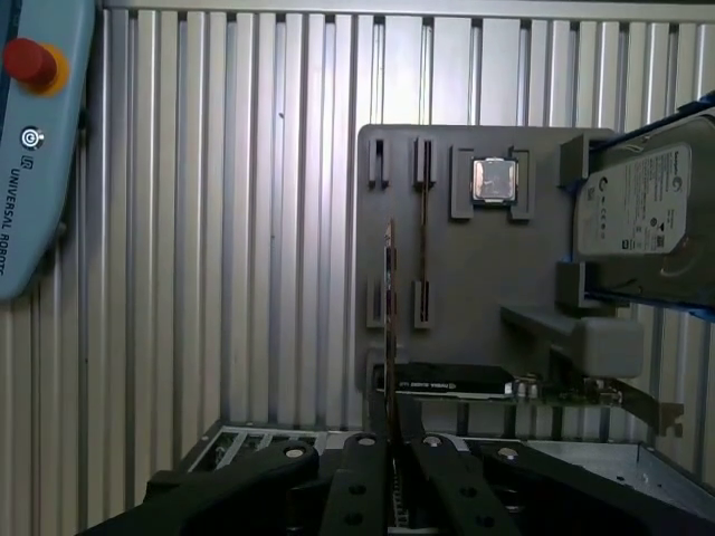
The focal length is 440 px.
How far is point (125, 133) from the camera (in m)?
0.355
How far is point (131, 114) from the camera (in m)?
0.355
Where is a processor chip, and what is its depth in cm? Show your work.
Location: (493, 173)
Edges: (494, 158), (494, 204)
Span in the image = 204 - 158 = 46 px
True span ≈ 3.6 cm
Distance from the camera = focal length × true span / span in the image = 440 × 3.6 / 46 = 34.4 cm
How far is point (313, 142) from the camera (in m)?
0.355
